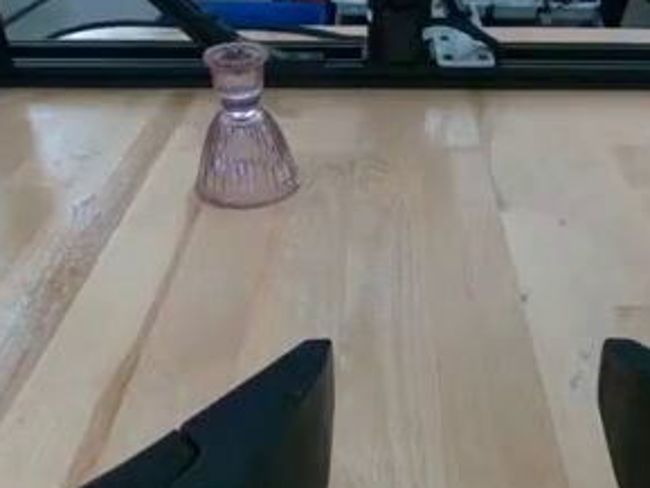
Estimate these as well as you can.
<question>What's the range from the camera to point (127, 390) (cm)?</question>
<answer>33.5 centimeters</answer>
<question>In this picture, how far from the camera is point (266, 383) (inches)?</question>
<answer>3.5 inches</answer>
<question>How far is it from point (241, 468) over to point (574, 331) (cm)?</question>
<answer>31.2 centimeters</answer>
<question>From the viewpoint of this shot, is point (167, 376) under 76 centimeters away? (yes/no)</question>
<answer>yes</answer>
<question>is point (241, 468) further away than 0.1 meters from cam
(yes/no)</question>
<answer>no</answer>
